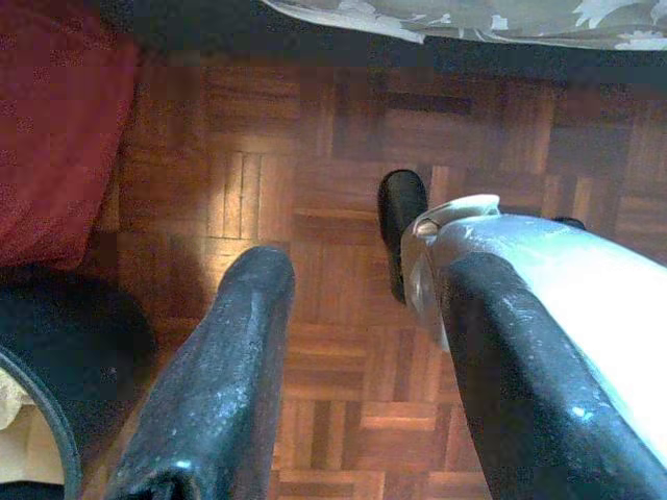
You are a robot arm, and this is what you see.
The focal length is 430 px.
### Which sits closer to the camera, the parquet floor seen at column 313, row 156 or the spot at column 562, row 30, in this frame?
That's the spot at column 562, row 30.

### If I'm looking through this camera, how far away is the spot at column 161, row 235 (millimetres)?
Somewhere near 619mm.

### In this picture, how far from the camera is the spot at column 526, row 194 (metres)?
It's 0.632m away.

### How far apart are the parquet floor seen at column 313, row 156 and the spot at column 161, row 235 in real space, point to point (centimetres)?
About 25.7cm.

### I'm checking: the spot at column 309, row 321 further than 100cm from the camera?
nope

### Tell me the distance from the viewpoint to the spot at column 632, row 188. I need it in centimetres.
About 63.6cm.

